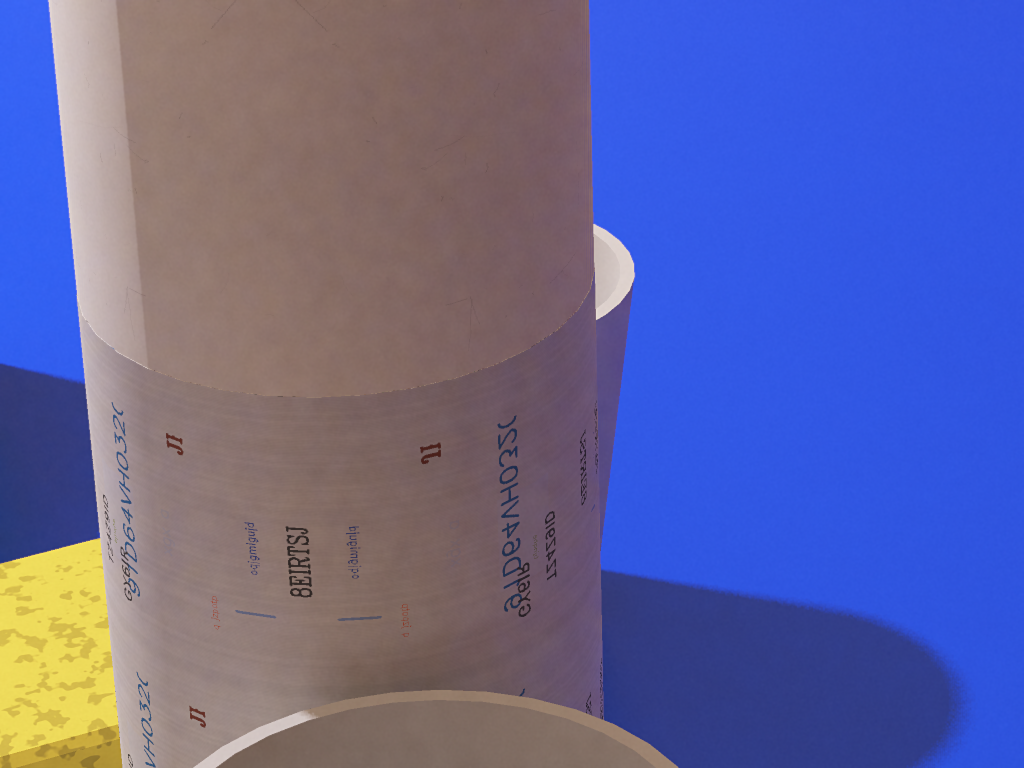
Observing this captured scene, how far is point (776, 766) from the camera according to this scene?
0.758 m

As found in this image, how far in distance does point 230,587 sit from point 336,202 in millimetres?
75

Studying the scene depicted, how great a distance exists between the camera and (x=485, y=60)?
0.564 metres

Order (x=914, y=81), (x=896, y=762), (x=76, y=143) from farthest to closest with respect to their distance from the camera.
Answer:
(x=914, y=81)
(x=896, y=762)
(x=76, y=143)

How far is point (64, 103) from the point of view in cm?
58.9

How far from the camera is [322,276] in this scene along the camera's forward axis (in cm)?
57.2

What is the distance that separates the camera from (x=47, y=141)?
103.8 cm

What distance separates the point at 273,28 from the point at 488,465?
88 millimetres

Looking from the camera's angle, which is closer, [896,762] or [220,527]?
[220,527]

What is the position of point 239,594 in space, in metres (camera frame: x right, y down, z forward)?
(-0.045, 0.035, 0.604)

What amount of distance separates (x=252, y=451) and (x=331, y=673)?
43 mm

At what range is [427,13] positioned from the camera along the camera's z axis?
55.5cm

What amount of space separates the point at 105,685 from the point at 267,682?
0.114 meters

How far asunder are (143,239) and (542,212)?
6.4 centimetres

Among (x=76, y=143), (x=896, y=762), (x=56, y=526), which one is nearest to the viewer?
(x=76, y=143)

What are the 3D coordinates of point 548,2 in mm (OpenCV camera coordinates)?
(6, -60, 572)

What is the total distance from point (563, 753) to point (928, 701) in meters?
0.197

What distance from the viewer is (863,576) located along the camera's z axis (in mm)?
822

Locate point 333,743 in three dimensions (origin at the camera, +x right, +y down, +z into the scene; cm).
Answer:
(-2.9, 5.9, 60.0)

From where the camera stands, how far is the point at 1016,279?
946 mm

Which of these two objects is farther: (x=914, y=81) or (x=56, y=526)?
(x=914, y=81)

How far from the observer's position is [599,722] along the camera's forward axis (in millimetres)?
592

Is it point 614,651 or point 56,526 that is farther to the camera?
point 56,526
